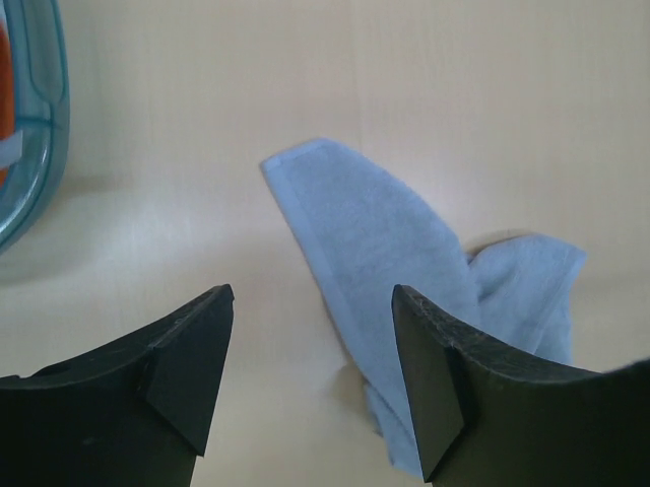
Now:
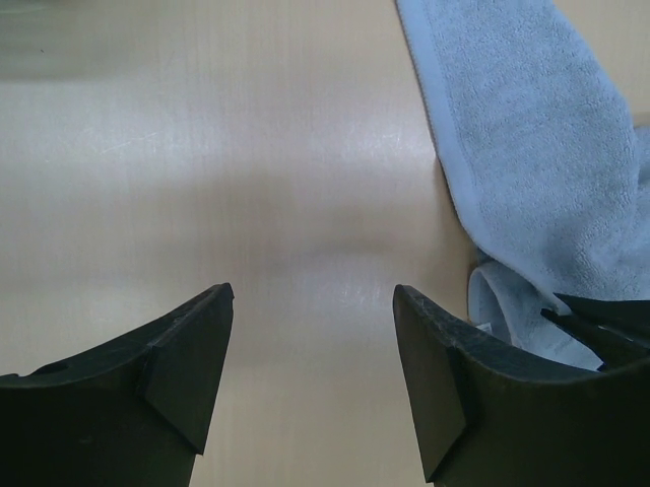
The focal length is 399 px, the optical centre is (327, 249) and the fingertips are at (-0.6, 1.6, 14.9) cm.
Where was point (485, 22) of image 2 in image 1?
[342, 193]
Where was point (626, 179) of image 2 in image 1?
[466, 299]
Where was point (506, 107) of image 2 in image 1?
[368, 251]
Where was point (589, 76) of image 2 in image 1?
[426, 224]
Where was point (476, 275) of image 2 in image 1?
[366, 390]
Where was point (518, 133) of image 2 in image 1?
[381, 270]
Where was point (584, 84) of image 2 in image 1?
[423, 230]
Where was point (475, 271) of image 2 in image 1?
[364, 386]
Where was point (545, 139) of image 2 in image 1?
[403, 272]
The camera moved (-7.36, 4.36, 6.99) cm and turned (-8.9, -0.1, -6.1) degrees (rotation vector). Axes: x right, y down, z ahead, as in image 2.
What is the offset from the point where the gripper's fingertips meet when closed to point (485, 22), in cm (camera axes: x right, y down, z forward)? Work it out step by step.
Match in image 1: (342, 193)
Lens distortion: small
With the camera's turn undone = (342, 193) rotated by (8.9, 0.1, 6.1) degrees = (353, 130)
Shift in x = 353 − 485 = -132 px
Pixels from centre = 353 − 327 = 26 px
Depth = (focal length × move right − pixels from centre × move ahead) ÷ shift = (399 × (-7.36) − 26 × 6.99) ÷ (-132) = (-2936.64 − 181.74) ÷ (-132) = -3118.38 ÷ (-132) = 23.6 cm
Right of the camera ≈ 9.5 cm
Down from the camera ≈ -13.6 cm
Offset = (right, down, depth) − fingertips = (9.5, -13.6, 23.6) − (-0.6, 1.6, 14.9) = (10.1, -15.2, 8.7) cm
Between the fingers? no
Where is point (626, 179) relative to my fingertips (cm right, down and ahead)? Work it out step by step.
Match in image 1: (466, 299)
Lens distortion: small
With the camera's turn undone = (466, 299) rotated by (8.9, 0.1, 6.1) degrees = (463, 251)
Shift in x = 463 − 626 = -163 px
Pixels from centre = 463 − 327 = 136 px
Depth = (focal length × move right − pixels from centre × move ahead) ÷ shift = (399 × (-7.36) − 136 × 6.99) ÷ (-163) = (-2936.64 − 950.64) ÷ (-163) = -3887.28 ÷ (-163) = 23.8 cm
Right of the camera ≈ 18.0 cm
Down from the camera ≈ -4.3 cm
Offset = (right, down, depth) − fingertips = (18.0, -4.3, 23.8) − (-0.6, 1.6, 14.9) = (18.6, -5.9, 8.9) cm
Between the fingers? no
